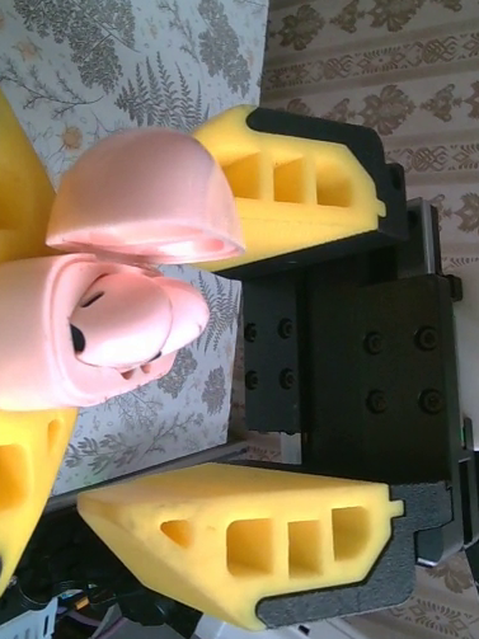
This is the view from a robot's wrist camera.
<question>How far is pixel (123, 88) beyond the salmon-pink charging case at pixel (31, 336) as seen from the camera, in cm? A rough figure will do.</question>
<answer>40</answer>
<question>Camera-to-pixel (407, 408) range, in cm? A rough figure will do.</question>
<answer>13</answer>
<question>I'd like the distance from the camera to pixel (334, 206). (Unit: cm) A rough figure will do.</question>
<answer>12</answer>
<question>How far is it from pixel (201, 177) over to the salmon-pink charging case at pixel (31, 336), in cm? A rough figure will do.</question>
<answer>3</answer>
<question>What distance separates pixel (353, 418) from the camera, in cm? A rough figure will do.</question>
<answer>14</answer>
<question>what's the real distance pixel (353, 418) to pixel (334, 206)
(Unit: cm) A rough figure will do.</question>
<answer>6</answer>
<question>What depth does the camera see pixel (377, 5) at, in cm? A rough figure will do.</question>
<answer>68</answer>
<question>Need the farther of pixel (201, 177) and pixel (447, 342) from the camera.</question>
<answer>pixel (447, 342)</answer>
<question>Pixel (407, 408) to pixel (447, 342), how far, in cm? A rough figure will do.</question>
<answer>2</answer>
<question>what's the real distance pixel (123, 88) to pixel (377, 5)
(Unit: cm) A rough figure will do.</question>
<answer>43</answer>
